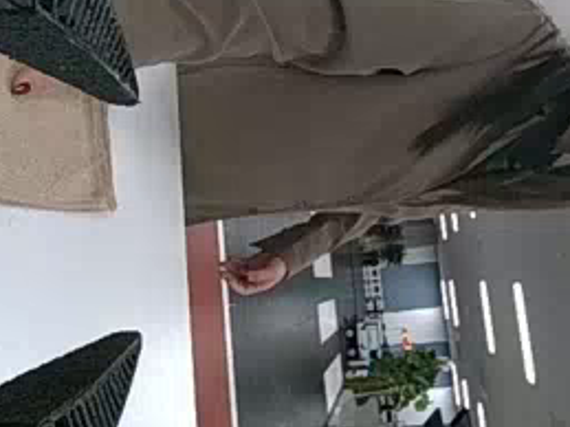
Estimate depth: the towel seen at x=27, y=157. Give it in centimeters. 39.2
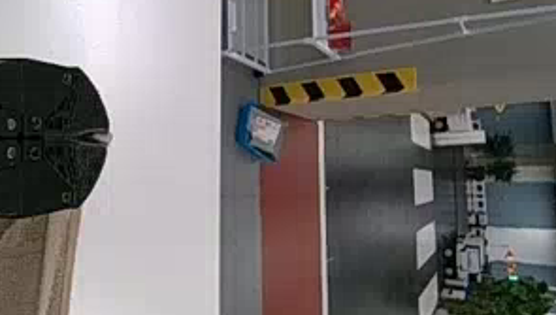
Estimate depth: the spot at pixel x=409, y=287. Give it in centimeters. 564.2
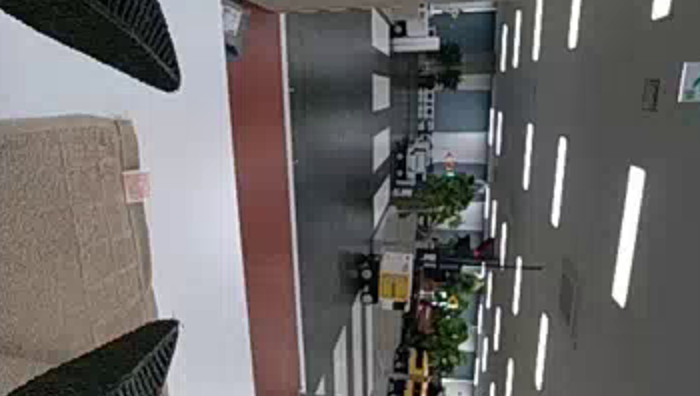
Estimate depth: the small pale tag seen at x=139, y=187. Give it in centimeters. 35.8
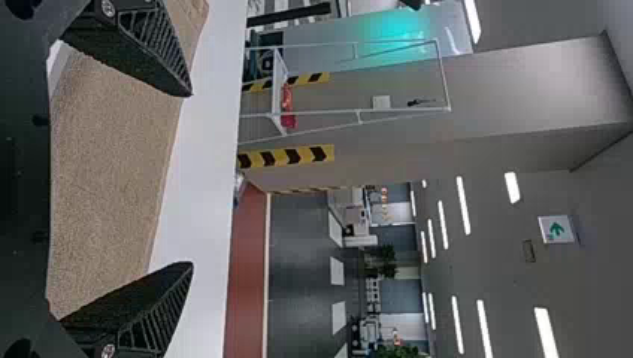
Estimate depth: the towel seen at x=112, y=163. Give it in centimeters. 35.3
